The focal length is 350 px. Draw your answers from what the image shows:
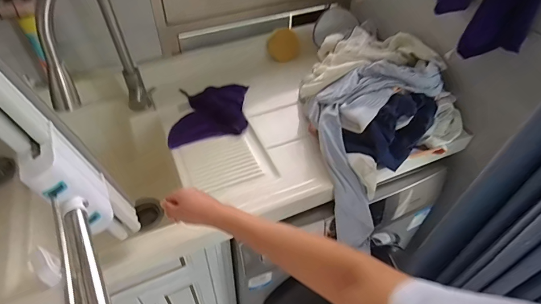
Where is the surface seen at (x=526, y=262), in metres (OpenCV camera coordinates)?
(0.453, 0.195, 0.638)

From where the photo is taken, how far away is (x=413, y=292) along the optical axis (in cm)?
33.6

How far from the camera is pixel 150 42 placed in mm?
979

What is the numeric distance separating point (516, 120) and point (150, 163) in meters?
0.954

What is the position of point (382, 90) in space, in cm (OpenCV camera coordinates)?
(26.4, -14.6, 82.8)

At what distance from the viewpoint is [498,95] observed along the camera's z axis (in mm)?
854

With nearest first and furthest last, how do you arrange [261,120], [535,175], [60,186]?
[60,186], [535,175], [261,120]

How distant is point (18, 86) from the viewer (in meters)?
0.484

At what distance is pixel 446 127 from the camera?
868 millimetres

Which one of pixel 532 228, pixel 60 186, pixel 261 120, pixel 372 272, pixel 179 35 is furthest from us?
pixel 179 35

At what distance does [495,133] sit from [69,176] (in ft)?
3.248

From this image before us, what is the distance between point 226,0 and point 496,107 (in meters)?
0.820

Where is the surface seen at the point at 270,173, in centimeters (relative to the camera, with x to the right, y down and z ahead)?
(-0.1, 5.1, 83.0)

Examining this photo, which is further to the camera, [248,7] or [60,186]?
[248,7]

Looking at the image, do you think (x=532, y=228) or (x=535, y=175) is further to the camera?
(x=535, y=175)

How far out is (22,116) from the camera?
1.513 ft

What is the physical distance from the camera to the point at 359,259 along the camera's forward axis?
417 mm

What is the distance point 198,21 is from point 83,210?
0.773 meters

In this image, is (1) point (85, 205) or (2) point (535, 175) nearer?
(1) point (85, 205)

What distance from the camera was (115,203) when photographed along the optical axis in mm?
623

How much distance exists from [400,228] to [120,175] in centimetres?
88.1

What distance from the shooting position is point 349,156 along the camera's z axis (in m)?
0.796

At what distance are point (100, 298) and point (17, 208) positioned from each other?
561 millimetres
